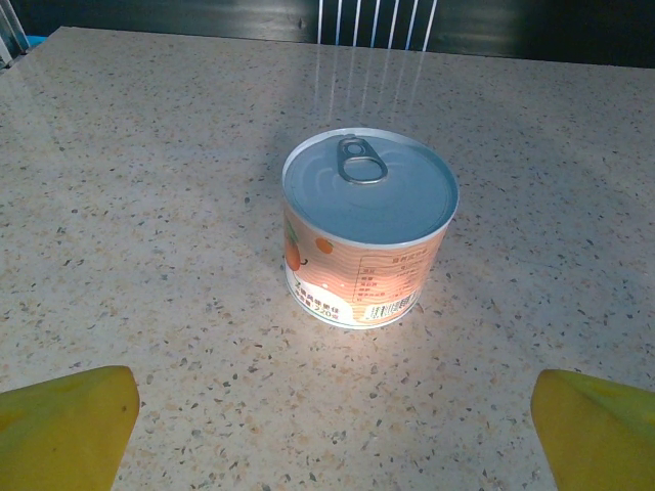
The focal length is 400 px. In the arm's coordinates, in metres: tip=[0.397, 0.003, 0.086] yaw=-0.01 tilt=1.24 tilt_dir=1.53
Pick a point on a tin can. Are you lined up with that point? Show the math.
Tin can: at (368, 225)
Spot straight below the gripper: (315, 477)
Error right in the picture ~ 0.014 m
Error up in the picture ~ 0.073 m
Picture right, in the arm's axes = (cos(yaw), sin(yaw)) = (cos(-0.01), sin(-0.01)) = (1.000, -0.010)
Picture up, in the arm's axes = (-sin(yaw), cos(yaw)) = (0.010, 1.000)
Move = error right * picture right + error up * picture up = 0.014 * (1.000, -0.010) + 0.073 * (0.010, 1.000) = (0.015, 0.073) m
Target = tip + move = (0.397, 0.003) + (0.015, 0.073) = (0.412, 0.076) m
Length of the move = sqrt(0.015**2 + 0.073**2) = 0.075 m
Lined up (within 0.02 m)? 0.075 >= 0.02, so no
